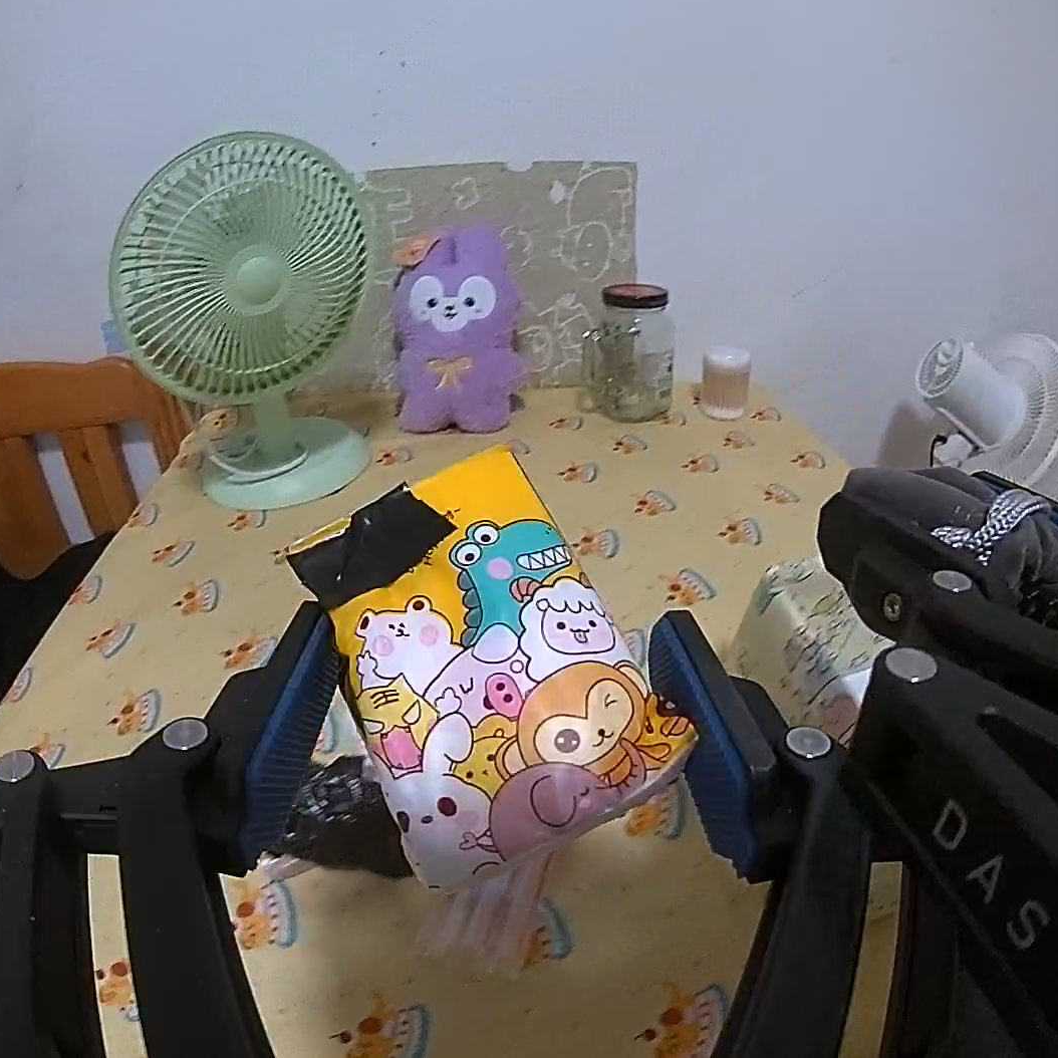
If an object at the centre and the green desk fan near <242, 249> were listed from right to left, would the green desk fan near <242, 249> be listed before or after the centre object? Answer: After
Told to pick the object farther left in the photo, which should the robot choose: the green desk fan near <242, 249> or the white floor fan near <1017, 403>? Answer: The green desk fan
If told to leave out the wider object, which of the cartoon-print fabric box near <504, 707> or the purple plush rabbit near <454, 312> would you keep? Answer: The cartoon-print fabric box
Is the white floor fan near <1017, 403>'s pixel x-coordinate less than half the image width? Answer: No
If you resized a life-size image of the purple plush rabbit near <454, 312> to match the actual dimensions of the cartoon-print fabric box near <504, 707>, would you be enlarging it? Answer: No
